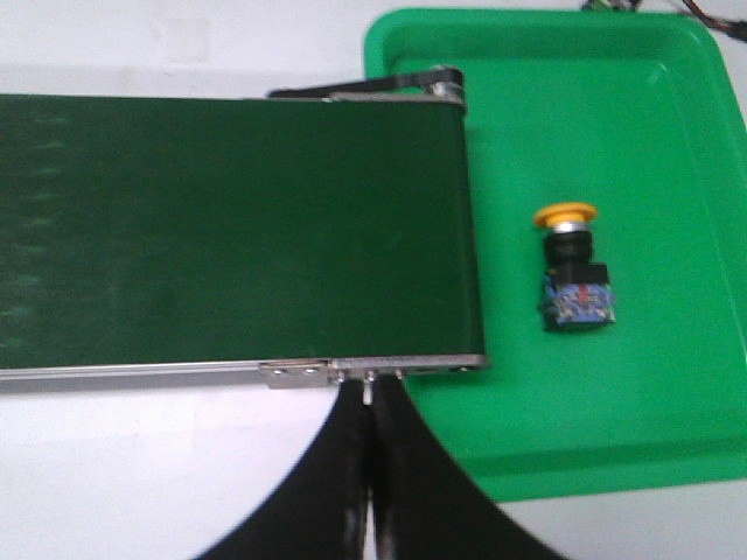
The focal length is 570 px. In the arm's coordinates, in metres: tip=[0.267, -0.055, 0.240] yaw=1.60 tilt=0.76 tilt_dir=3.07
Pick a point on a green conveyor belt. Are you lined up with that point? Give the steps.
Green conveyor belt: at (235, 233)
Going straight down, the gripper lands at: (344, 480)
Error right in the picture ~ -0.059 m
Error up in the picture ~ 0.115 m
Picture right, in the arm's axes = (cos(yaw), sin(yaw)) = (cos(1.60), sin(1.60)) = (-0.029, 1.000)
Picture up, in the arm's axes = (-sin(yaw), cos(yaw)) = (-1.000, -0.029)
Move = error right * picture right + error up * picture up = -0.059 * (-0.029, 1.000) + 0.115 * (-1.000, -0.029) = (-0.113, -0.062) m
Goal = tip + move = (0.267, -0.055) + (-0.113, -0.062) = (0.154, -0.117) m
Length of the move = sqrt((-0.113)**2 + (-0.062)**2) = 0.129 m
Lined up (within 0.02 m)? 0.129 >= 0.02, so no
